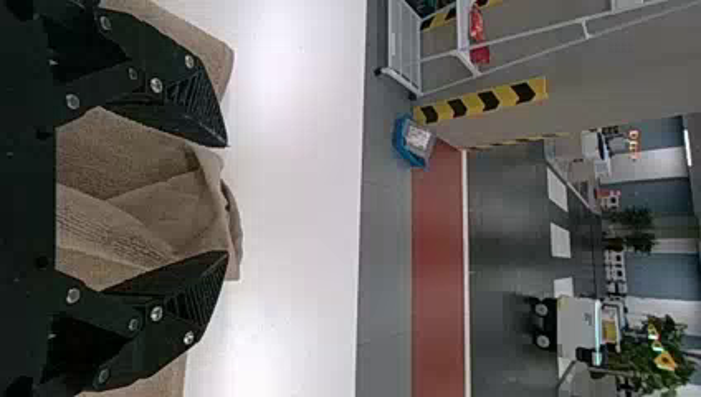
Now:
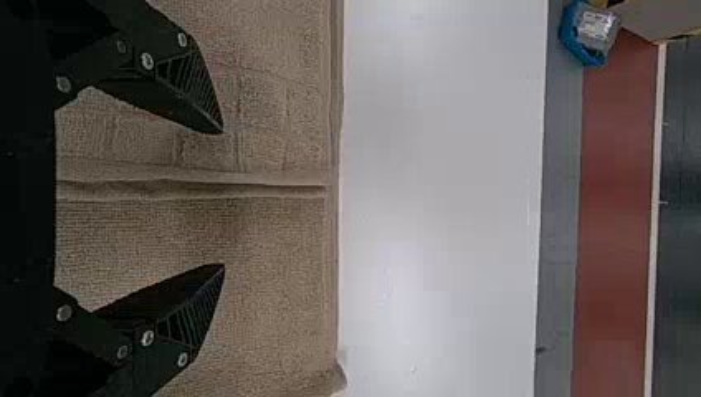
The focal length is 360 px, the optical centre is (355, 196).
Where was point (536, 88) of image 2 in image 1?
[351, 268]
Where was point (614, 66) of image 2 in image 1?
[433, 168]
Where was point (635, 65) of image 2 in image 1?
[447, 165]
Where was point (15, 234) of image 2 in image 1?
on the gripper
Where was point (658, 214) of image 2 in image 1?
[469, 282]
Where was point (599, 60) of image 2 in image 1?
[422, 164]
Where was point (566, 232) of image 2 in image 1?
[402, 306]
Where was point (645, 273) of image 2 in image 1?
[462, 333]
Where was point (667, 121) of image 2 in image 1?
[470, 208]
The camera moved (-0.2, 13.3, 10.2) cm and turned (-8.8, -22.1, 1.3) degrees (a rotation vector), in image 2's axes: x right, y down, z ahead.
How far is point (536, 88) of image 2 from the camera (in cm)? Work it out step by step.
Same point in image 1: (351, 268)
Lens distortion: small
With the camera's turn undone = (351, 268) rotated by (8.8, 22.1, -1.3) degrees = (497, 213)
Parallax in y = 213 − 88 = 125 px
Pixels from centre = 213 − 196 = 17 px
Depth = (focal length × move down − pixels from centre × move ahead) / parallax = (360 × 13.3 − 17 × 10.2) / 125 = (4788 − 173.4) / 125 = 4614.6 / 125 = 36.9 cm
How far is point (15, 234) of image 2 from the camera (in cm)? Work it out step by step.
Same point in image 1: it moves with the camera, so can't triangulate
Depth by eye ≈ 9.5 cm
